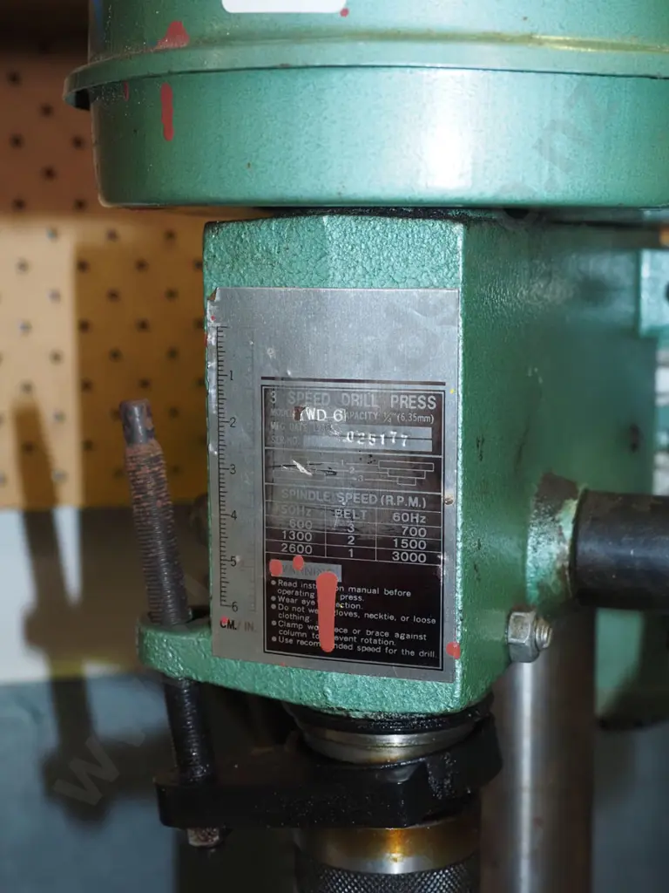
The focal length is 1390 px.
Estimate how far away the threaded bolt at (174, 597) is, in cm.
31.0
